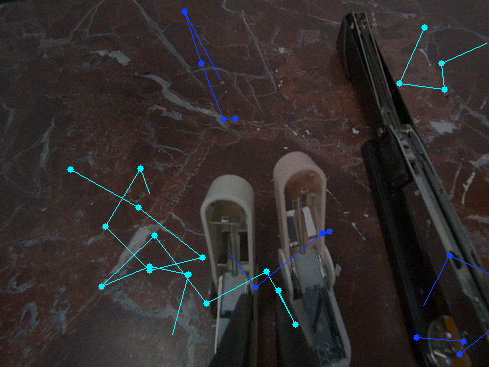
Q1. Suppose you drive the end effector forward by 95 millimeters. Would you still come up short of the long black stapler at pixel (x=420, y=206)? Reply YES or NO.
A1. NO

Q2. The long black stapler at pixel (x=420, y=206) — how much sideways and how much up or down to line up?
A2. 99 millimeters to the right, then 19 millimeters up

